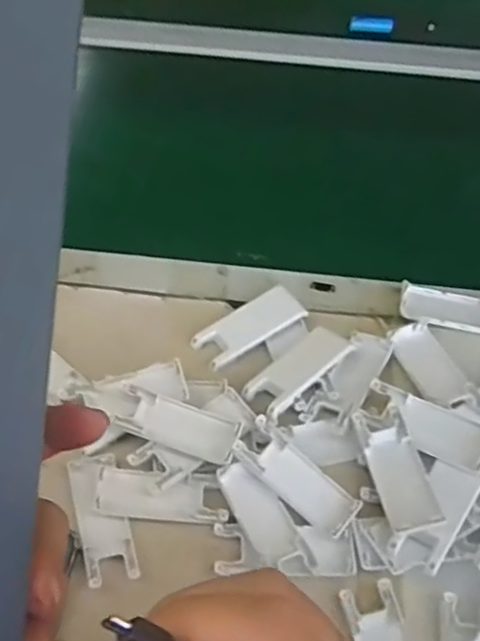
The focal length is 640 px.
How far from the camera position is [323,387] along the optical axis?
1.819 ft

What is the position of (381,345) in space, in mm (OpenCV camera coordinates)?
(122, 26, 580)

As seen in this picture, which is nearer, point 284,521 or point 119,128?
point 284,521

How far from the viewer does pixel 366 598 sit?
1.534 feet

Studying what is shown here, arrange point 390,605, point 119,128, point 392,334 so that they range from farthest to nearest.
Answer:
point 119,128 → point 392,334 → point 390,605

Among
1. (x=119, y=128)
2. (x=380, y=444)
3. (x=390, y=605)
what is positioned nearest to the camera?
(x=390, y=605)

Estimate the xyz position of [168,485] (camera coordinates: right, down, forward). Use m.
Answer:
(-0.056, 0.131, 0.490)

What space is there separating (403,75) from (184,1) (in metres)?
0.318

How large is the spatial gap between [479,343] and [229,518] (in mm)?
273

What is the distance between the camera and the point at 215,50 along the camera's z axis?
2.617 ft

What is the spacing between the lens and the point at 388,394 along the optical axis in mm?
534

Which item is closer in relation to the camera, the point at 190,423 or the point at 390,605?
the point at 390,605

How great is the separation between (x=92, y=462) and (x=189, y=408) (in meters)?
0.091

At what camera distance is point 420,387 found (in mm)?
552

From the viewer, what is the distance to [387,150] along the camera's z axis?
74.6 cm

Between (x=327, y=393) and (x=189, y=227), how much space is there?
0.324m

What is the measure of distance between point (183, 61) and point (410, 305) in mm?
402

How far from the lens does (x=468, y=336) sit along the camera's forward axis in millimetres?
592

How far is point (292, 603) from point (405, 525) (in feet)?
1.065

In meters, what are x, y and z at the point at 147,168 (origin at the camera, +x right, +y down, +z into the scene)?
(-0.112, -0.173, 0.792)

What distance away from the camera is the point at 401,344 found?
577mm

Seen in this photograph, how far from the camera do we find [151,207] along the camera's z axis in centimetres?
79.0

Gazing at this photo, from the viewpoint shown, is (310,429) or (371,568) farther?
(310,429)
